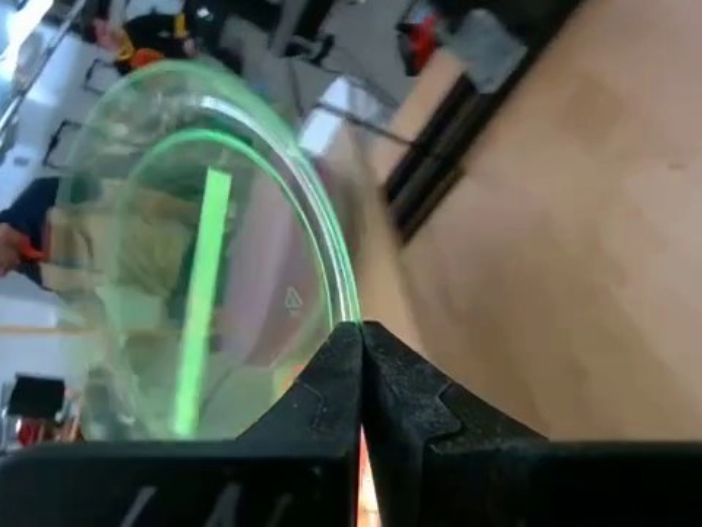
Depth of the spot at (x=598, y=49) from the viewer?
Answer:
0.401 m
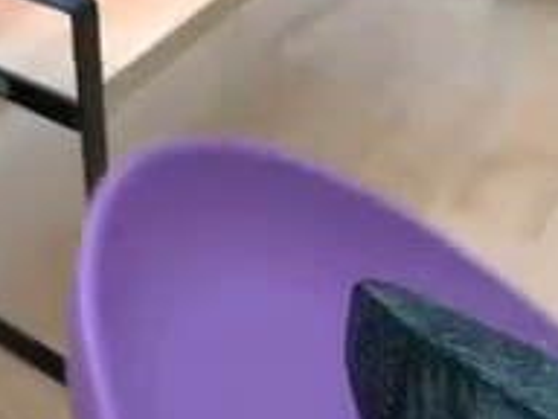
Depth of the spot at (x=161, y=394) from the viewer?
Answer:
0.161 m
